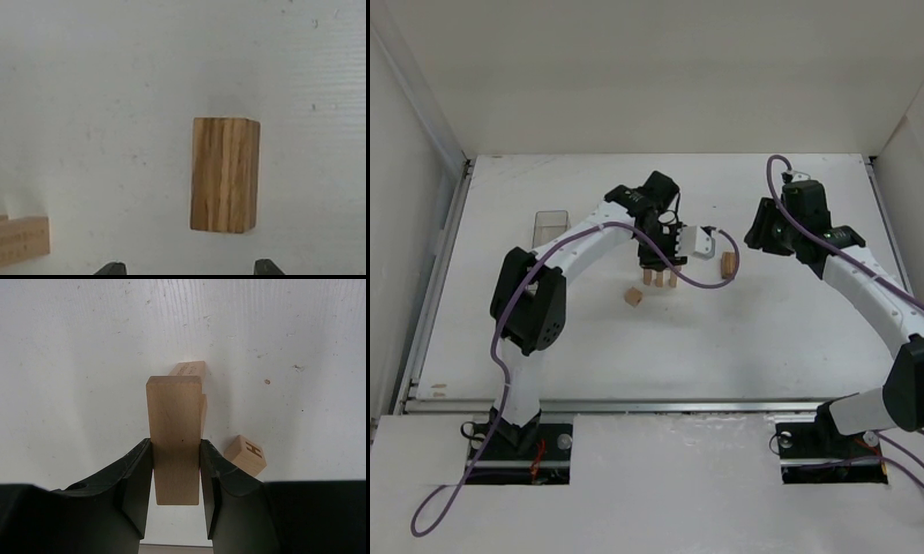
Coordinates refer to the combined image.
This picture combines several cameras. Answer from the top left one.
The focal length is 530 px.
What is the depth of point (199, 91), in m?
0.305
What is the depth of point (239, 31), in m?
0.295
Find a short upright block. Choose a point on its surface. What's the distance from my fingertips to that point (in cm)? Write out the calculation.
Where the fingertips would meet: at (189, 272), depth: about 14.9 cm
Short upright block: at (225, 174), depth: about 27.4 cm
Forward = object depth - fingertip depth = 27.4 - 14.9 = 12.5 cm
Right of the fingertips: about 1.4 cm
Down from the fingertips: about -3.5 cm
Distance = sqrt(forward^2 + right^2 + down^2) = sqrt(12.5^2 + 1.4^2 + (-3.5)^2) = 13.1 cm
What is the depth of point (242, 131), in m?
0.270
